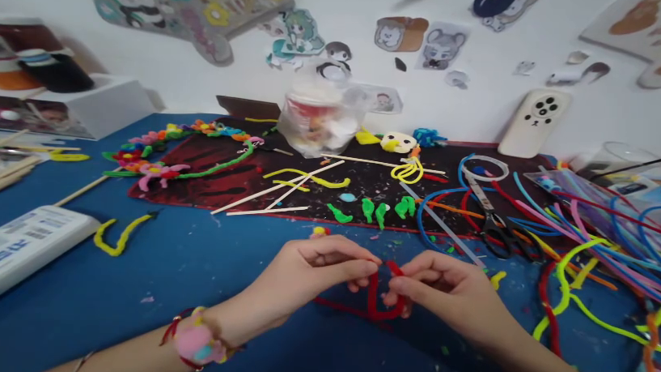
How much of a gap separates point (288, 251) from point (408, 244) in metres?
0.179

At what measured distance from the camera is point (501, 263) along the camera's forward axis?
315 millimetres

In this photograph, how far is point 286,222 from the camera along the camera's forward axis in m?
0.351

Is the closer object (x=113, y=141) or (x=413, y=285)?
(x=413, y=285)

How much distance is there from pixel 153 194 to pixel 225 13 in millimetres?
391

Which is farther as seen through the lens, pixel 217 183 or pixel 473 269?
pixel 217 183

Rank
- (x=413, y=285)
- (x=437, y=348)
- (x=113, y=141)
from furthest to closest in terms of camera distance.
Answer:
(x=113, y=141) > (x=437, y=348) > (x=413, y=285)

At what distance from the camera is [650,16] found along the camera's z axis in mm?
324

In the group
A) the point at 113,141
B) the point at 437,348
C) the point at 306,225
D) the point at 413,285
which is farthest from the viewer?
the point at 113,141

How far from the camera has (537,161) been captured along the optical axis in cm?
49.5

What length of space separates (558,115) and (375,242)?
1.591ft

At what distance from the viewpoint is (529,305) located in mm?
278

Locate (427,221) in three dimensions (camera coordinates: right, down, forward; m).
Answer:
(0.143, 0.069, 0.360)

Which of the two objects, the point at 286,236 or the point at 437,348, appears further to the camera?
the point at 286,236

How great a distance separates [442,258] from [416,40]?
1.481 ft

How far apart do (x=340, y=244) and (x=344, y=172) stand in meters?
0.233

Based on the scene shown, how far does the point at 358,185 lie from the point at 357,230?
0.103m

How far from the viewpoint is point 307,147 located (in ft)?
1.468

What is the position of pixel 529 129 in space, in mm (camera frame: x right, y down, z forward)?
(392, -146, 468)

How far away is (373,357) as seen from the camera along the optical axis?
237mm

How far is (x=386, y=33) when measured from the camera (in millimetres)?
410

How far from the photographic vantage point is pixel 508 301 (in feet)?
0.920

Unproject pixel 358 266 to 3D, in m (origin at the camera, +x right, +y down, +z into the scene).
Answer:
(0.023, 0.086, 0.206)
